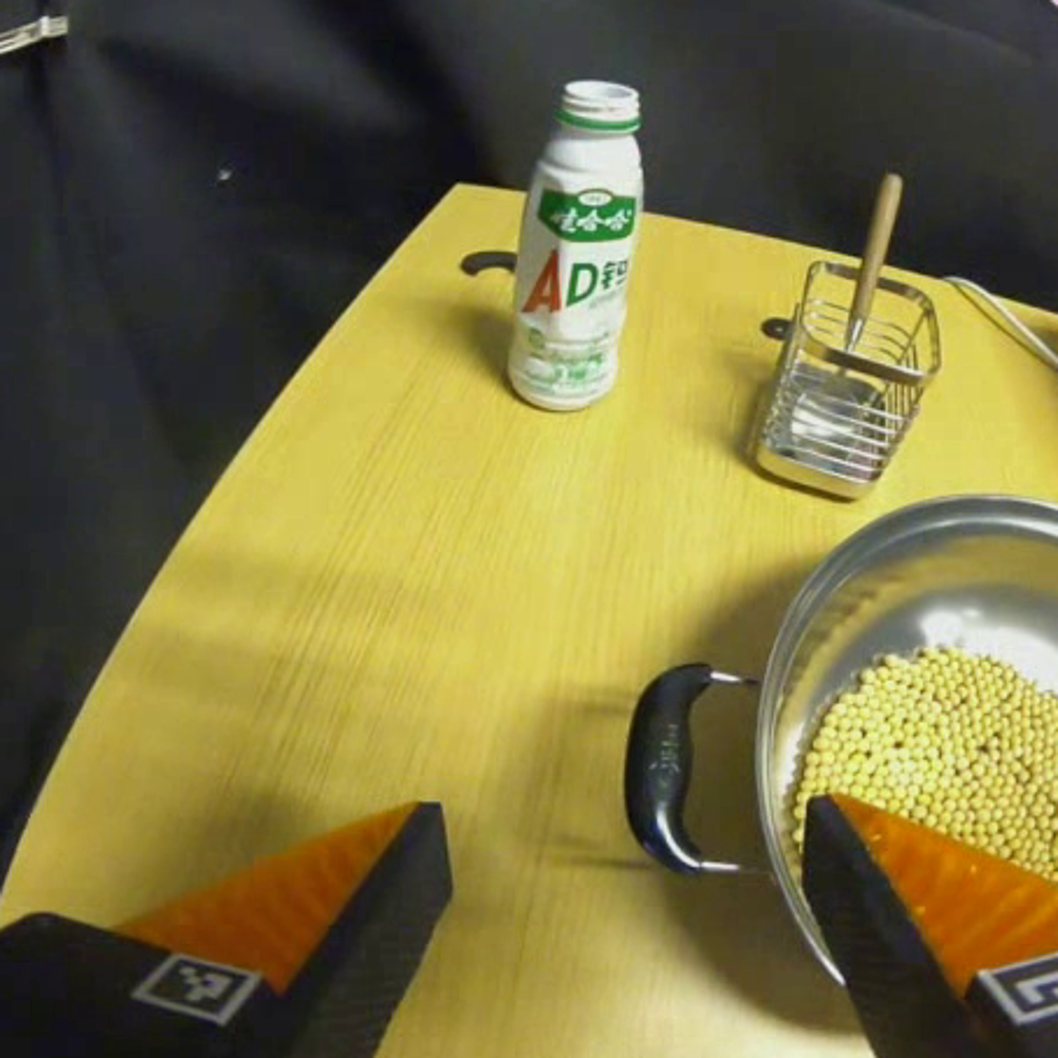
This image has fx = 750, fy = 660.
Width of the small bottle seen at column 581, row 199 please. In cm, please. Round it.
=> 5
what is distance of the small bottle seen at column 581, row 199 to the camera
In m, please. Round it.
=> 0.32
